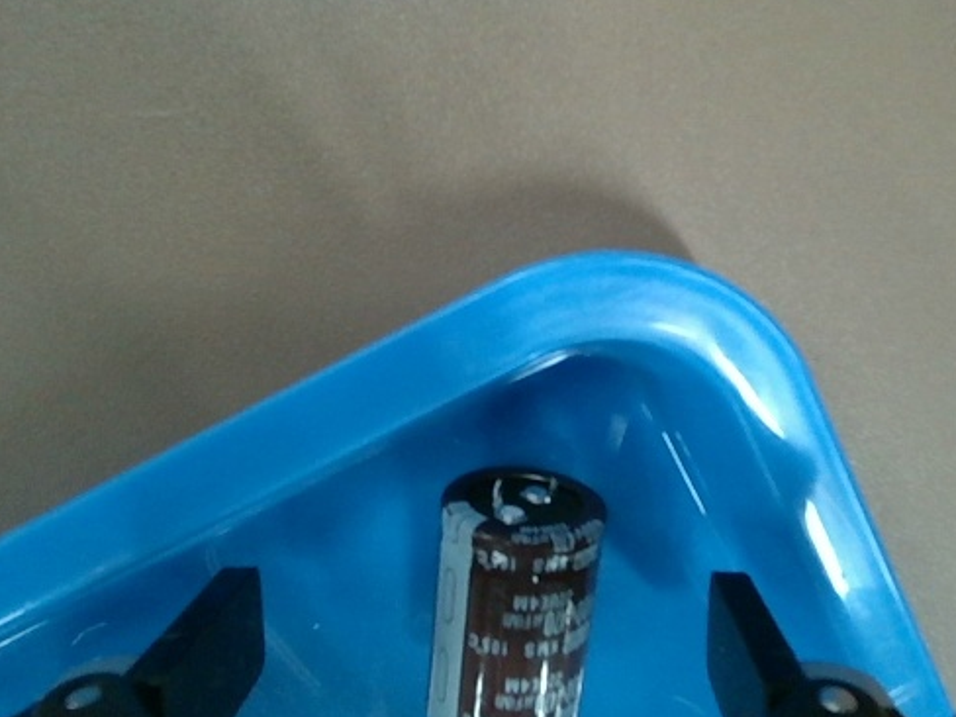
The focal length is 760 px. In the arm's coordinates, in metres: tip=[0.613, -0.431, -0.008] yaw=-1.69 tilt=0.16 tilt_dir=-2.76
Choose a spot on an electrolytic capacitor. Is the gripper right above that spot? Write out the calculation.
Electrolytic capacitor: pixel (522, 614)
Spot straight below the gripper: (485, 612)
Error right in the picture ~ 0.006 m
Error up in the picture ~ 0.022 m
Picture right, in the arm's axes = (cos(yaw), sin(yaw)) = (cos(-1.69), sin(-1.69)) = (-0.119, -0.993)
Picture up, in the arm's axes = (-sin(yaw), cos(yaw)) = (0.993, -0.119)
Move = error right * picture right + error up * picture up = 0.006 * (-0.119, -0.993) + 0.022 * (0.993, -0.119) = (0.021, -0.009) m
Goal = tip + move = (0.613, -0.431) + (0.021, -0.009) = (0.634, -0.440) m
Distance to move = sqrt(0.021**2 + (-0.009)**2) = 0.023 m
Lined up (within 0.02 m)? 0.023 >= 0.02, so no
